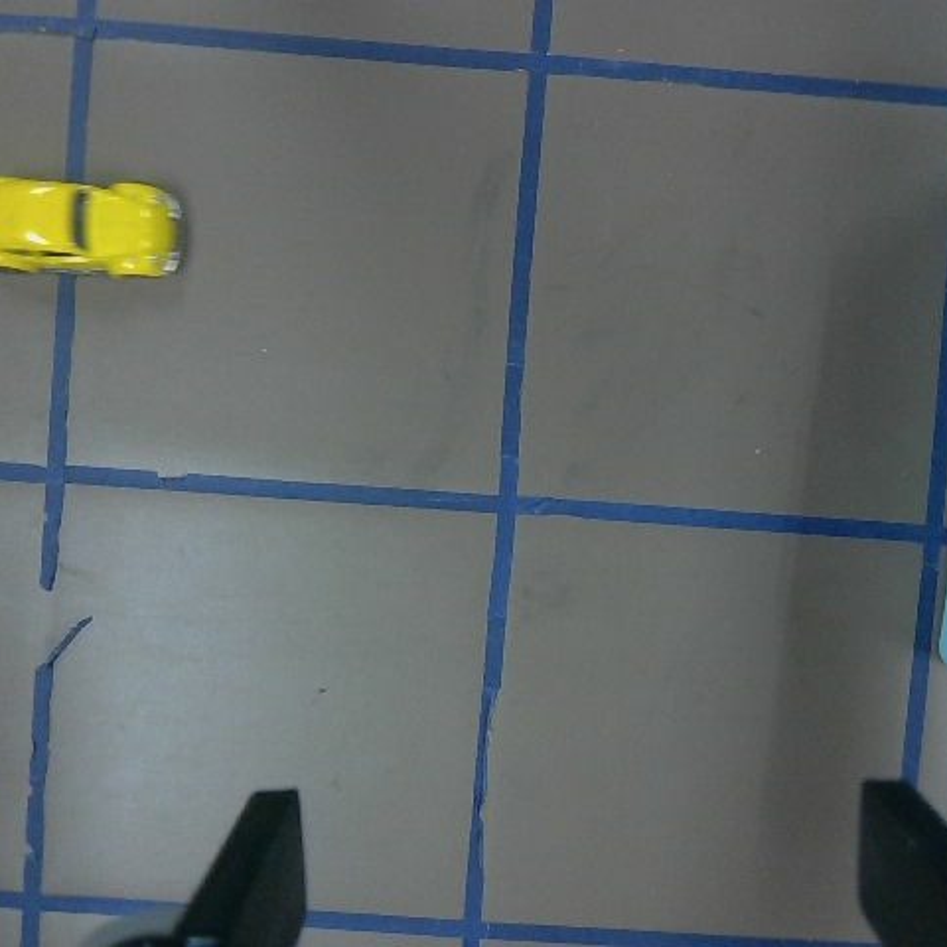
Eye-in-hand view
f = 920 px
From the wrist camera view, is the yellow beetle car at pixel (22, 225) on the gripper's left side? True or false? True.
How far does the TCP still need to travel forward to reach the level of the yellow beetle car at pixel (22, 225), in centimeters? 33.0
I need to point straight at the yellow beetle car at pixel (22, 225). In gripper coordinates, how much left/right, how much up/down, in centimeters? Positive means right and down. [-26.3, -15.0]
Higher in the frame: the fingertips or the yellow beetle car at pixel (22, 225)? The yellow beetle car at pixel (22, 225).
